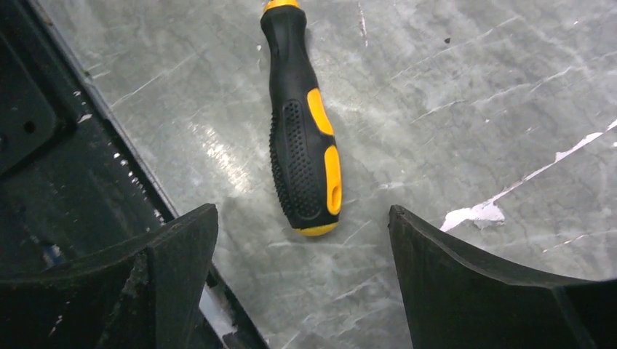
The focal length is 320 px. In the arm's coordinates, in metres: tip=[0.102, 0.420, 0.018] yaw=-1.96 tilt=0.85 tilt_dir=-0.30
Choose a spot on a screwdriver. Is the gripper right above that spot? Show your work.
Screwdriver: at (305, 160)
Where the gripper would land: (302, 212)
Error right in the picture: about 0.004 m
Error up in the picture: about 0.024 m
Picture right, in the arm's axes = (cos(yaw), sin(yaw)) = (cos(-1.96), sin(-1.96)) = (-0.379, -0.925)
Picture up, in the arm's axes = (-sin(yaw), cos(yaw)) = (0.925, -0.379)
Move = error right * picture right + error up * picture up = 0.004 * (-0.379, -0.925) + 0.024 * (0.925, -0.379) = (0.021, -0.013) m
New position = tip + move = (0.102, 0.420) + (0.021, -0.013) = (0.123, 0.407) m
Length of the move = sqrt(0.021^2 + (-0.013)^2) = 0.025 m
Lined up (within 0.02 m)? 0.025 >= 0.02, so no
